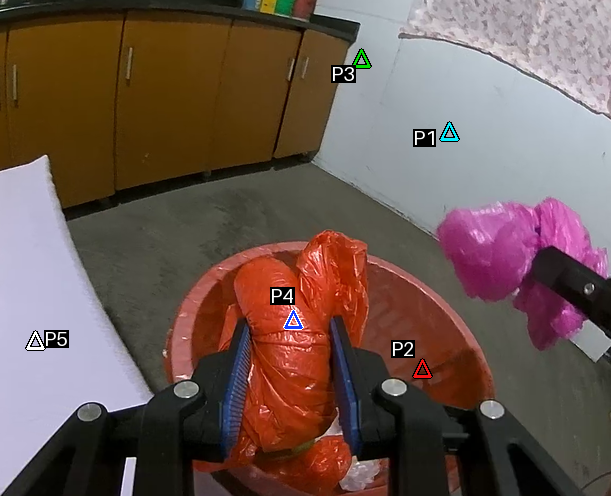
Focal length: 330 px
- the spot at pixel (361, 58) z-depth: 143.8 cm
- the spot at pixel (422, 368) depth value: 32.4 cm
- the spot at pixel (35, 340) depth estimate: 16.0 cm
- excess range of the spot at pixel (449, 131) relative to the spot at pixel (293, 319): 119.0 cm
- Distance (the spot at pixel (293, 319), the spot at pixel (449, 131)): 146.0 cm
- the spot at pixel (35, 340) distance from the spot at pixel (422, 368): 35.9 cm
